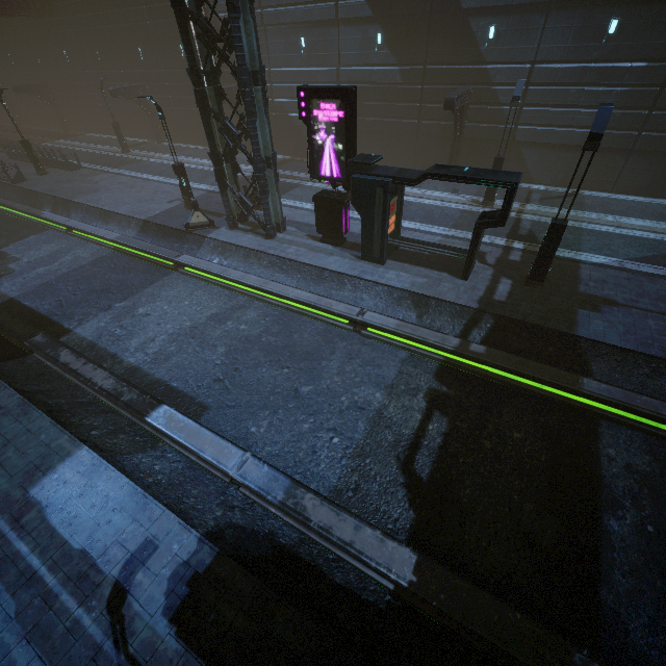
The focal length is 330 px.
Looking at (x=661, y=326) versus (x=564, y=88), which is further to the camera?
(x=564, y=88)

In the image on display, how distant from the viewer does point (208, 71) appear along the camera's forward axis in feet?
45.1

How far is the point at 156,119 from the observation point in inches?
1314

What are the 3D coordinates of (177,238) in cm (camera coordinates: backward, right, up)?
(-1811, -846, 512)

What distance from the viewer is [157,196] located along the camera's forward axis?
72.5ft

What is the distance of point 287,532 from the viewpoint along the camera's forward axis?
752cm

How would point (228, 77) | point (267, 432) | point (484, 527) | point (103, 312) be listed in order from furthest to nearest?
point (228, 77) > point (103, 312) > point (267, 432) > point (484, 527)

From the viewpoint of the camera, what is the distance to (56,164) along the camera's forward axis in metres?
28.2

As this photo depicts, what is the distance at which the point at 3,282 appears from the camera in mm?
16531

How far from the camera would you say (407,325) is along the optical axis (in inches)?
464

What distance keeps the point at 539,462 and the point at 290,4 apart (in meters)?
29.4

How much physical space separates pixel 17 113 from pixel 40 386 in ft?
192

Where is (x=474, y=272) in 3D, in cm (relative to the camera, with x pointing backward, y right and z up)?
(-1355, 574, 248)

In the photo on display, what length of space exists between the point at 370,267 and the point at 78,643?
13043 mm

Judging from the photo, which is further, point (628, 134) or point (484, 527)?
point (628, 134)

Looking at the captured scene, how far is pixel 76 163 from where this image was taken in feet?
91.0

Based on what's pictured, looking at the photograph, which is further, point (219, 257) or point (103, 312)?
point (219, 257)

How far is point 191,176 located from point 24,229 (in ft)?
36.9

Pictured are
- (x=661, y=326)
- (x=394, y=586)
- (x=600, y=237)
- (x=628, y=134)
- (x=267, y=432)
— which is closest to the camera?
(x=394, y=586)

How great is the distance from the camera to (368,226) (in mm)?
13484

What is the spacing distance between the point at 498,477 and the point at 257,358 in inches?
321

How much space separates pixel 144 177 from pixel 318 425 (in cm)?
2572

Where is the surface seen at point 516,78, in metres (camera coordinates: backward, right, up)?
(-18.48, 10.20, 14.12)
